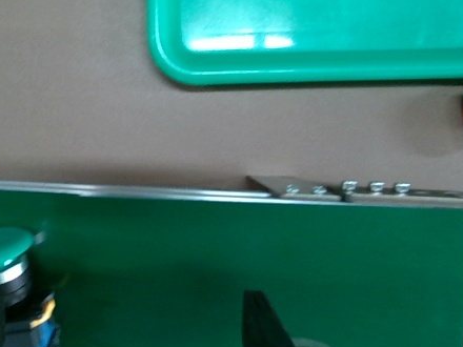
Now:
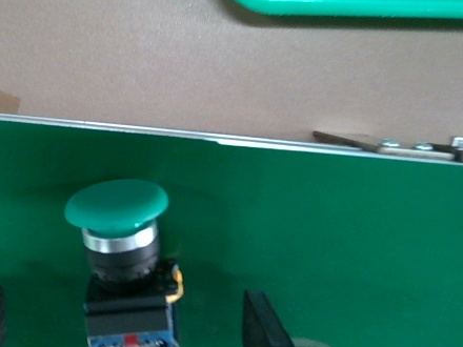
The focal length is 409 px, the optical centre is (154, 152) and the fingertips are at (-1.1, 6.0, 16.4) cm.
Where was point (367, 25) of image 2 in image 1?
[283, 87]
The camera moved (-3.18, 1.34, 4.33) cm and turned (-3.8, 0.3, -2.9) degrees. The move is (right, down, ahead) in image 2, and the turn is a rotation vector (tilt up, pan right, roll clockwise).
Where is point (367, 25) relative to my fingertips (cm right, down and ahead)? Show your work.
In image 1: (283, 87)
Lens distortion: small
Without the rotation = (283, 87) rotated by (3.8, -0.3, 2.9) degrees = (286, 66)
Parallax in x = 286 - 367 = -81 px
Pixels from centre = 286 - 154 = 132 px
Depth = (focal length * move right - pixels from centre * move ahead) / parallax = (409 * (-3.18) - 132 * 4.33) / (-81) = (-1300.62 - 571.56) / (-81) = -1872.18 / (-81) = 23.1 cm
Right of the camera ~ 12.2 cm
Down from the camera ~ -7.2 cm
Offset = (right, down, depth) - fingertips = (12.2, -7.2, 23.1) - (-1.1, 6.0, 16.4) = (13.3, -13.2, 6.7) cm
Would the fingertips close on that exact spot? no
